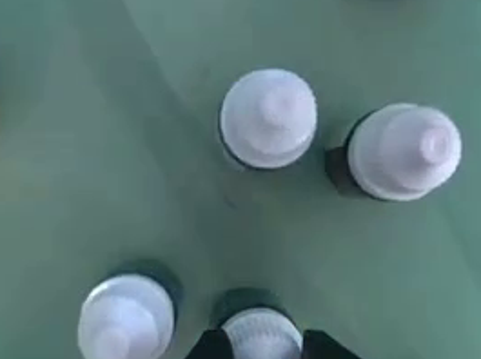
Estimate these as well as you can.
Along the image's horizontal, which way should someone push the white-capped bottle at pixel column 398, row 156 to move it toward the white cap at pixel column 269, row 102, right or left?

left

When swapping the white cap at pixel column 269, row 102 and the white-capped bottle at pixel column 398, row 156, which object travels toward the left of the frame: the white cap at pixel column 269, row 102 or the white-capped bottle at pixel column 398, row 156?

the white-capped bottle

